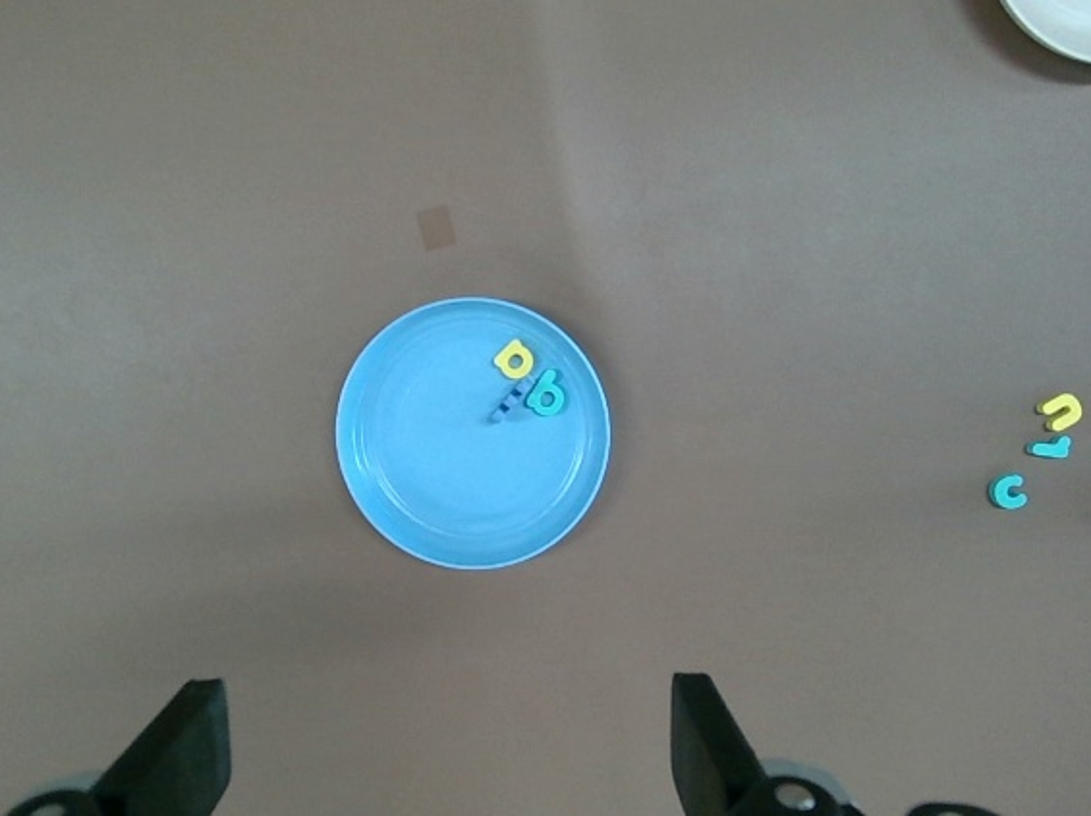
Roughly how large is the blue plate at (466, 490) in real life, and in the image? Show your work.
Real size: about 19.7 cm
Edges: (336, 433), (609, 433)
Size in the image = 609 - 336 = 273 px
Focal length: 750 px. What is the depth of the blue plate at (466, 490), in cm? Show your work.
Depth = focal length * real size / size in the image = 750 * 19.7 / 273 = 54.1 cm
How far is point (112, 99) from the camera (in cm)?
55.0
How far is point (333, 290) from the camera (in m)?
0.556
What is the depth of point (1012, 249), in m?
0.533
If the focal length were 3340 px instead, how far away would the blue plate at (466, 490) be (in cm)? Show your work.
Depth = focal length * real size / size in the image = 3340 * 19.7 / 273 = 241.0 cm
